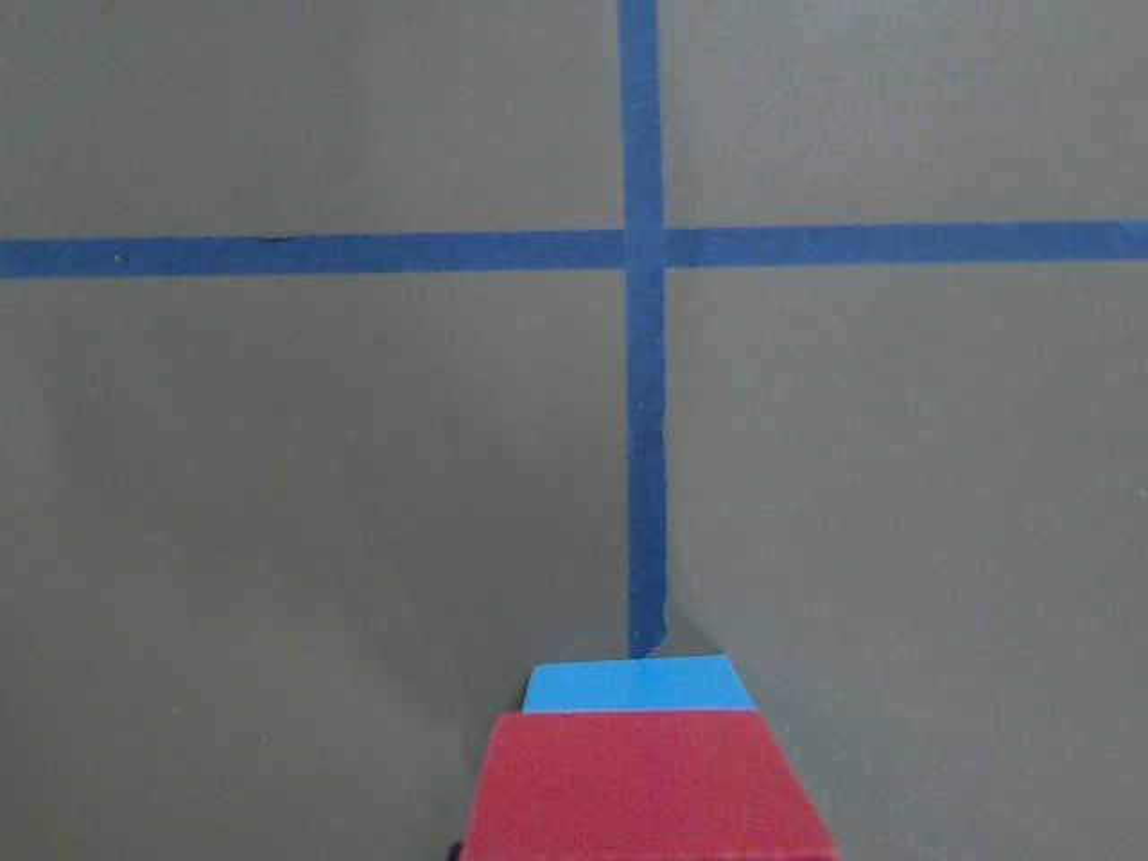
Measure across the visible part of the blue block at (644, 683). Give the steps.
Physical size ≈ 5.0 cm
Edges: (527, 686), (741, 682)
Size in the image = √((741 − 527)² + (686 − 682)²) = 214 px
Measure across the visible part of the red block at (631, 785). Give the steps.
Physical size ≈ 5.2 cm
Edges: (479, 785), (800, 785)
Size in the image = 800 − 479 = 321 px
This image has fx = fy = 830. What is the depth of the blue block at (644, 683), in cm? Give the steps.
Depth = focal length × physical size / size in the image = 830 × 5.0 / 214 = 19.4 cm
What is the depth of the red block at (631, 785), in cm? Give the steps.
Depth = focal length × physical size / size in the image = 830 × 5.2 / 321 = 13.4 cm
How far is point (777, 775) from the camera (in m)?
0.137
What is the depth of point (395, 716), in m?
0.216
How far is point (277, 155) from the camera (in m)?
0.213
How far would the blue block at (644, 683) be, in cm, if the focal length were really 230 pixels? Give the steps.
Depth = focal length × physical size / size in the image = 230 × 5.0 / 214 = 5.4 cm
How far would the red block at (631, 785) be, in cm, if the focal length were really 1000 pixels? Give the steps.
Depth = focal length × physical size / size in the image = 1000 × 5.2 / 321 = 16.2 cm
